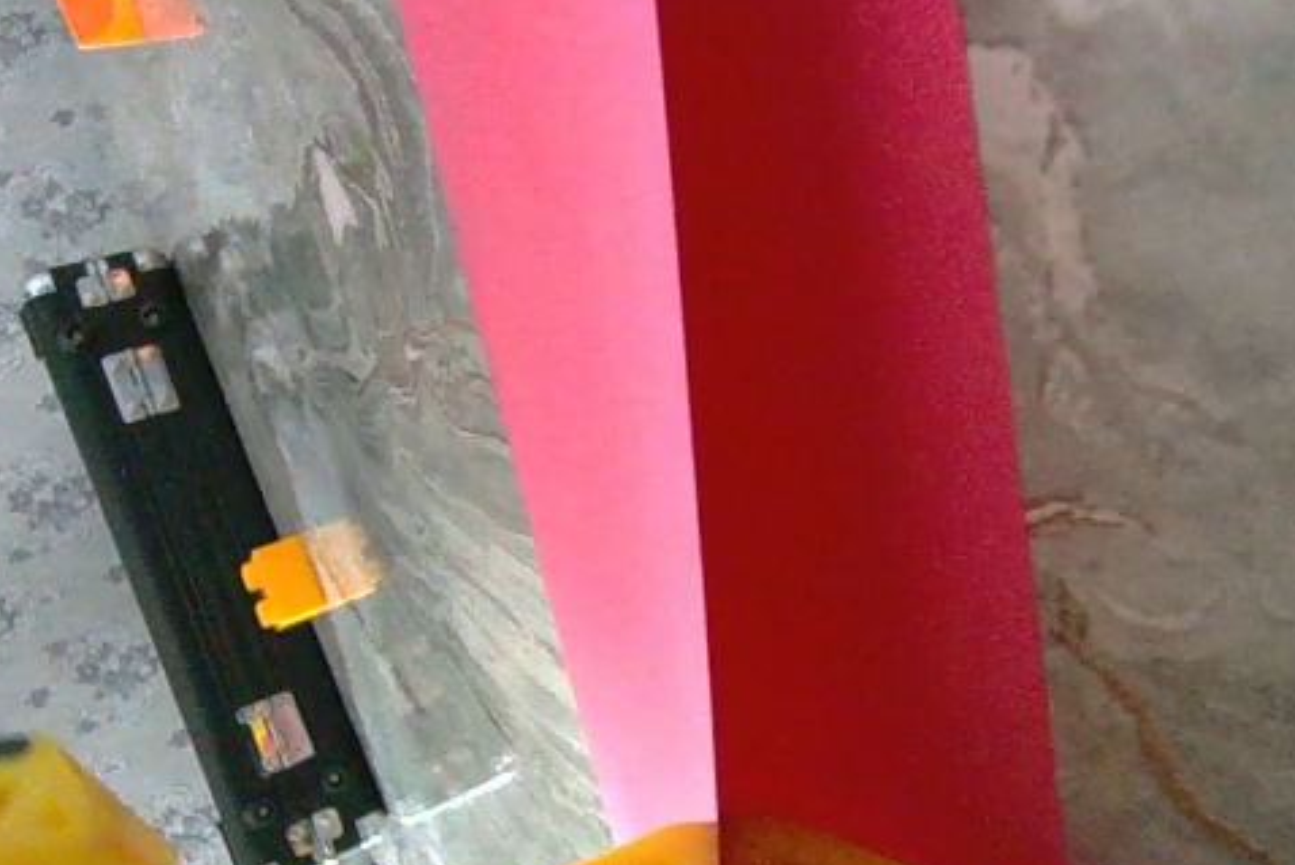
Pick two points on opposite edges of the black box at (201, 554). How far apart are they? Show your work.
True span ≈ 29.0 cm
Endpoints: (88, 261), (321, 863)
Span in pixels = √((321 − 88)² + (863 − 261)²) = 646 px
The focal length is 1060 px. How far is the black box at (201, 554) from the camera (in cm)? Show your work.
Depth = focal length × true span / span in pixels = 1060 × 29.0 / 646 = 47.6 cm
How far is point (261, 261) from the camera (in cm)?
29.0
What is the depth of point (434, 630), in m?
0.255
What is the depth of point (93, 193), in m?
0.668
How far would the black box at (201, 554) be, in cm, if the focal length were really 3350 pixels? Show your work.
Depth = focal length × true span / span in pixels = 3350 × 29.0 / 646 = 150.4 cm
